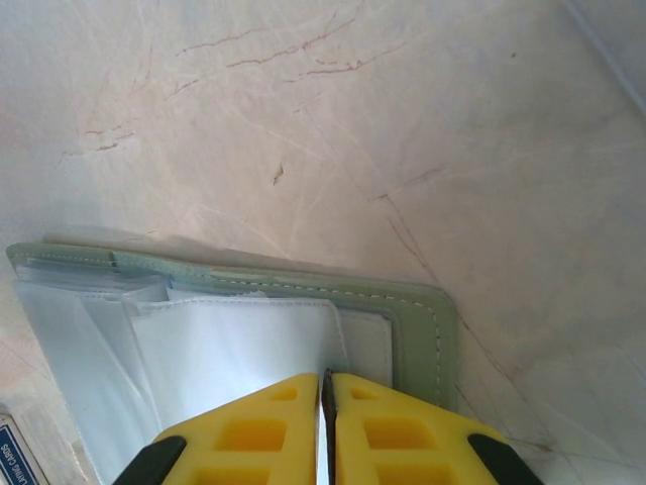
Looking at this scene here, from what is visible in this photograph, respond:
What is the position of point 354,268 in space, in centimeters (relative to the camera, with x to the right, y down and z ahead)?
(0.8, 0.5, 8.4)

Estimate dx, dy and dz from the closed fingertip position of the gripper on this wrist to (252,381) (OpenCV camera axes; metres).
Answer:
(-0.019, 0.002, 0.015)

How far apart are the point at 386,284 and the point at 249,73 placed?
0.05 meters

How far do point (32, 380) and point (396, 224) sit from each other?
21.5 centimetres

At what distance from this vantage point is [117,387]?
0.424 feet

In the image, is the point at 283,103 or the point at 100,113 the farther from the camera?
the point at 100,113

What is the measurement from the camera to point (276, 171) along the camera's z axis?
85mm

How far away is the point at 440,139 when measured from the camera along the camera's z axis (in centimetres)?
6.6

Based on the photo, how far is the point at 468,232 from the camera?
0.07m

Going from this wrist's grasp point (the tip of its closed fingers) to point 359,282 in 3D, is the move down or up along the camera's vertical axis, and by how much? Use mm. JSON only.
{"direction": "up", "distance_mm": 27}

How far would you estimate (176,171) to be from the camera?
99 millimetres

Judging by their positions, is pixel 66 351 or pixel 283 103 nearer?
pixel 283 103

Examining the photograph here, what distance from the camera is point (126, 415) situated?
0.13 metres

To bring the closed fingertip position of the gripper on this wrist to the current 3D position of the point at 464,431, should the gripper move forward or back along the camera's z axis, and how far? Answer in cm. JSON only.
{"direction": "back", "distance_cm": 3.0}

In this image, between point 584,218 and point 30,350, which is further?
point 30,350

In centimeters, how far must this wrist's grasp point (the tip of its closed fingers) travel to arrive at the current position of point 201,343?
3.9

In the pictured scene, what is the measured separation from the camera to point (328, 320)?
0.09m

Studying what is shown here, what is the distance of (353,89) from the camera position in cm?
7.1

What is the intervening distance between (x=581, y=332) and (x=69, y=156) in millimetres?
138

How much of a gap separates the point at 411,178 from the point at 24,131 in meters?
0.13

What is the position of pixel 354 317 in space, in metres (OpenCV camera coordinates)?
(0.008, 0.016, 0.086)

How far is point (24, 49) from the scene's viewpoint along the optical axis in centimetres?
11.2

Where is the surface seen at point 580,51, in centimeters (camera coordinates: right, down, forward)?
(3.6, -2.6, 5.4)

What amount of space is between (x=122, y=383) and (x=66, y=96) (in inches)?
3.48

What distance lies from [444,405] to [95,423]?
0.13 m

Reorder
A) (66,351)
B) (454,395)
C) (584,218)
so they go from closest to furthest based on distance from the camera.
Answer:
(584,218) → (454,395) → (66,351)

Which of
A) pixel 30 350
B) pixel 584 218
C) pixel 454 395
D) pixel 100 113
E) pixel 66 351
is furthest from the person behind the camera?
pixel 30 350
